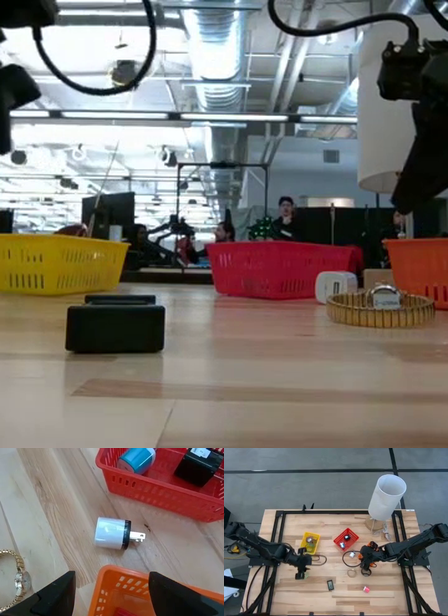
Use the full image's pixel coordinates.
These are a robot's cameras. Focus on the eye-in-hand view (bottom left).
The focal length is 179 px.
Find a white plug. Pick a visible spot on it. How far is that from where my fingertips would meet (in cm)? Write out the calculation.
Where the fingertips would meet: pixel (112, 578), depth ≈ 10.9 cm
White plug: pixel (113, 533), depth ≈ 17.6 cm
Ahead = object depth - fingertip depth = 17.6 - 10.9 = 6.7 cm
Right of the fingertips ≈ 0.7 cm
Down from the fingertips ≈ -3.2 cm
Total distance = √(ahead² + right² + down²) = √(6.7² + 0.7² + (-3.2)²) = 7.5 cm
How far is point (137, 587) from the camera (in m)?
0.16
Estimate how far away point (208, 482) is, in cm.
21.7
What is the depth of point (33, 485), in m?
0.23
